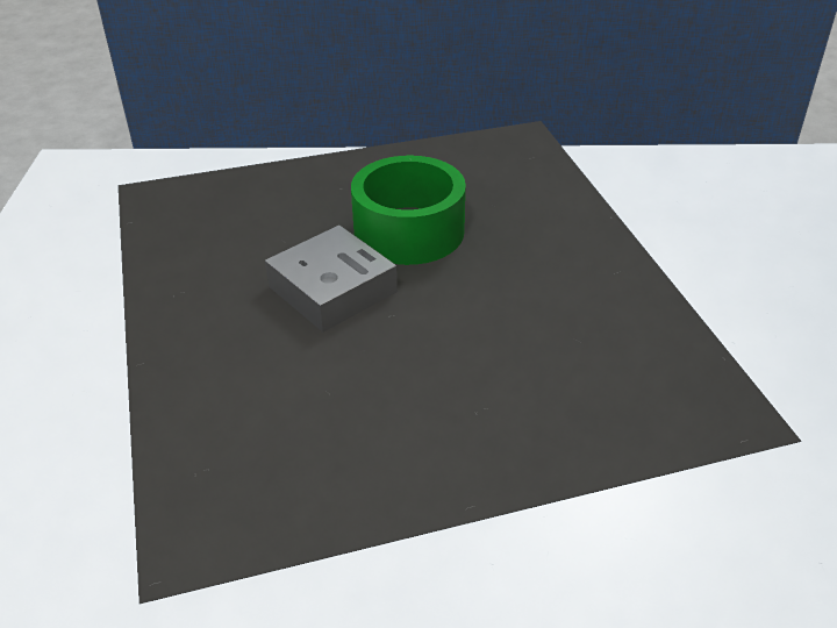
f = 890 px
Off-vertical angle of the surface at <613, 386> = 90 deg
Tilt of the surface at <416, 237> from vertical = 0 deg
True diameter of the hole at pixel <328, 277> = 14 millimetres
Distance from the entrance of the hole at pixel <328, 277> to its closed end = 5 millimetres
